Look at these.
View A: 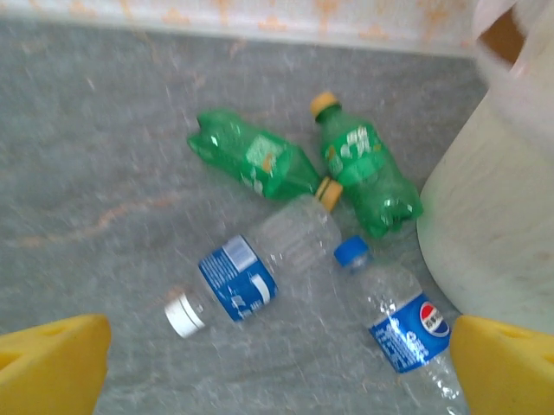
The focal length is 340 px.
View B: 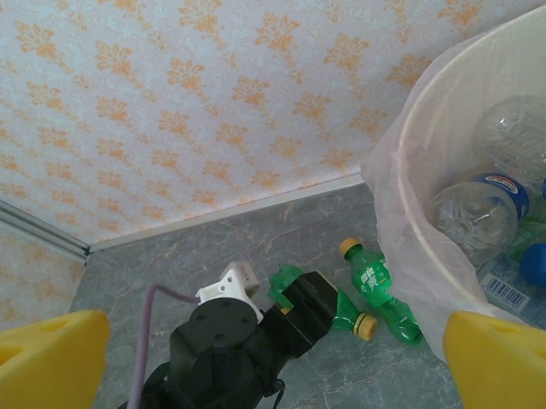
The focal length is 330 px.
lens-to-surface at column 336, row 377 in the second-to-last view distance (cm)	29.8
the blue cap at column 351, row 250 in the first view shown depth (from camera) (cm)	30.3
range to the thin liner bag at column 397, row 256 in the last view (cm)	19.6
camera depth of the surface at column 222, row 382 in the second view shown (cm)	27.1
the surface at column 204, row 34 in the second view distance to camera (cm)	41.8
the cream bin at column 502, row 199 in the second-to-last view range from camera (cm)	19.8
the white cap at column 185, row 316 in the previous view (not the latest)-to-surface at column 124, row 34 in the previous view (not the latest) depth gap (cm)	18.3
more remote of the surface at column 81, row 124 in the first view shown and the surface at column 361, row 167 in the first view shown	surface at column 81, row 124 in the first view shown
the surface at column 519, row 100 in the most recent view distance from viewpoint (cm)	28.4
